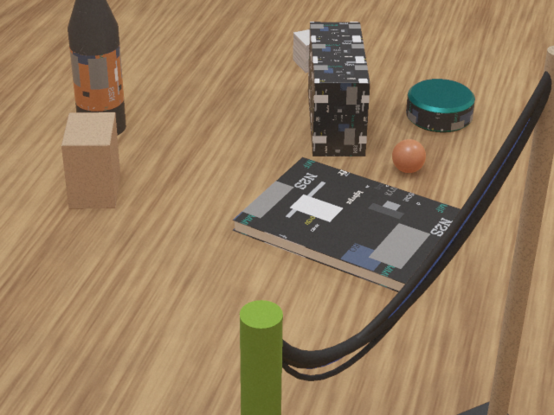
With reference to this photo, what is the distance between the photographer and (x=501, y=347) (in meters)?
0.90

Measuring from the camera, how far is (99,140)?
1.22 meters

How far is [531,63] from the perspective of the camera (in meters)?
1.56

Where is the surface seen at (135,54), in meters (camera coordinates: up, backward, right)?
(0.214, -1.571, -0.198)

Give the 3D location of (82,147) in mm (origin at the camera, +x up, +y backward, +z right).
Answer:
(65, -1215, -211)

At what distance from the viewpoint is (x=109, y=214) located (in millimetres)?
1252

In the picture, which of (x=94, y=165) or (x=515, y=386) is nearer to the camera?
(x=515, y=386)

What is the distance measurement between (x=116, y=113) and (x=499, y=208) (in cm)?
47.6

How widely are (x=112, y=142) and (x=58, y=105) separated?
0.25m

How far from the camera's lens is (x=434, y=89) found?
142.4 centimetres

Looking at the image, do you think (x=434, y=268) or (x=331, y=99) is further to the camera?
(x=331, y=99)

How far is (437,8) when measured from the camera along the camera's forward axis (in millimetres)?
1706

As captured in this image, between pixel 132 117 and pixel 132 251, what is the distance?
0.28 meters

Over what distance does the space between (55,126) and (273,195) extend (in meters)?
0.32

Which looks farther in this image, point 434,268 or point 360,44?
point 360,44

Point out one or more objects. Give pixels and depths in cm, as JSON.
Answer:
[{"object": "ball", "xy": [409, 156], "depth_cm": 130.2}, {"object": "box", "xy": [91, 160], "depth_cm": 122.4}]

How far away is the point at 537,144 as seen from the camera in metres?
0.78

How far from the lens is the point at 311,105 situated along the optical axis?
1390 mm
